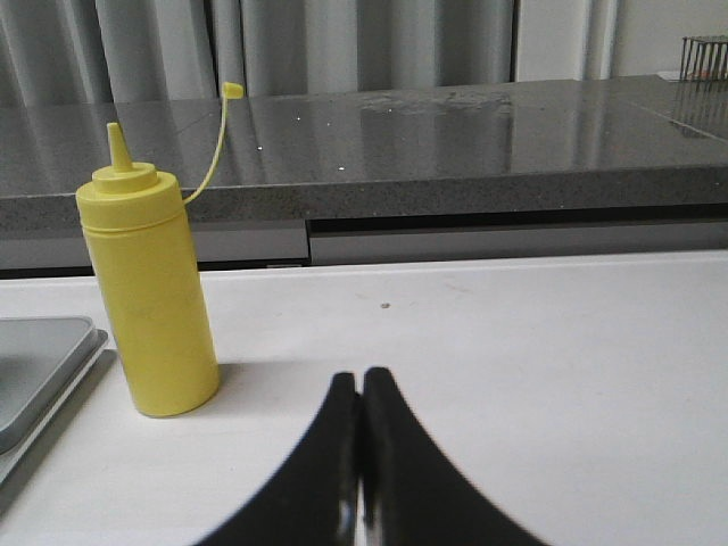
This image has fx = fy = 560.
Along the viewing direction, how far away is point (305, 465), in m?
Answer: The depth is 0.078 metres.
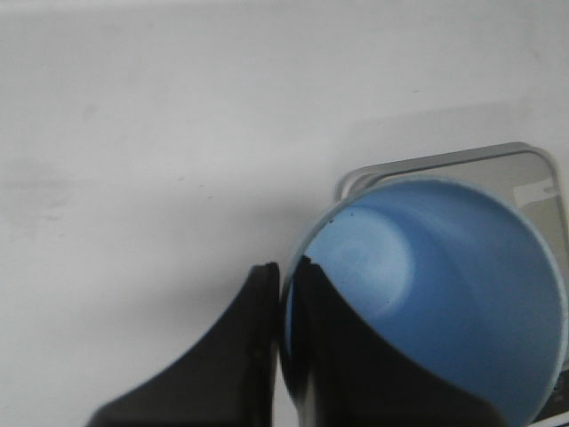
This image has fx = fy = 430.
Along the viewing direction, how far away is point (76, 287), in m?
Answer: The depth is 0.261 metres.
